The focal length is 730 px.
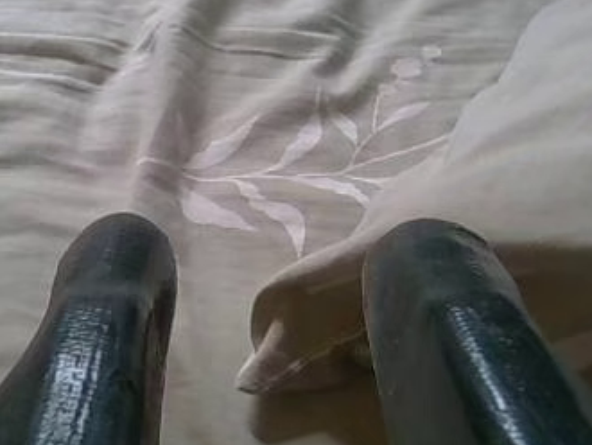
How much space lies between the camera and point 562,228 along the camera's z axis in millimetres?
189

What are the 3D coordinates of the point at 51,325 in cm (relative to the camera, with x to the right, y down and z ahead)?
(-2.4, 1.0, 7.0)

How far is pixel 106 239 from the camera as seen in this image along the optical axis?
0.300 ft

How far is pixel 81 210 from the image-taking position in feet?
0.926

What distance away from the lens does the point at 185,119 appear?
314 mm

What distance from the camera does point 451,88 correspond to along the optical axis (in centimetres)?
34.2

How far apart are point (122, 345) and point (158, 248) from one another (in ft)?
0.099

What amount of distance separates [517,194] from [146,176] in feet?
0.505

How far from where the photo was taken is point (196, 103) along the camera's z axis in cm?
32.1

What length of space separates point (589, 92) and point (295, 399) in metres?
0.130

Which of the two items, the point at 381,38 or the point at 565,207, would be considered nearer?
the point at 565,207

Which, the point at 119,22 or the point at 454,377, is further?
the point at 119,22

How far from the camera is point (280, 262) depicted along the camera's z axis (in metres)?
0.277

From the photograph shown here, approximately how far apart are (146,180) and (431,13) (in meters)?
0.175

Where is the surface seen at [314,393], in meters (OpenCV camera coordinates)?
(0.006, 0.057, 0.242)

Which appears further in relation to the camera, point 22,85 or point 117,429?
point 22,85

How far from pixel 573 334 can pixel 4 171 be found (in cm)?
22.1

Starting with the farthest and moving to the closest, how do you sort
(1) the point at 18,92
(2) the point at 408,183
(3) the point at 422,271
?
1. (1) the point at 18,92
2. (2) the point at 408,183
3. (3) the point at 422,271

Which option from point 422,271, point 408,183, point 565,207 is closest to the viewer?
point 422,271

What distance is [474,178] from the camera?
206 mm

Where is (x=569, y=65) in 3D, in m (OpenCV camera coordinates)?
(0.086, -0.050, 0.239)

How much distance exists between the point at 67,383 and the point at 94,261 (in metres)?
0.026

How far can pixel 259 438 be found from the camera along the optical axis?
233 millimetres
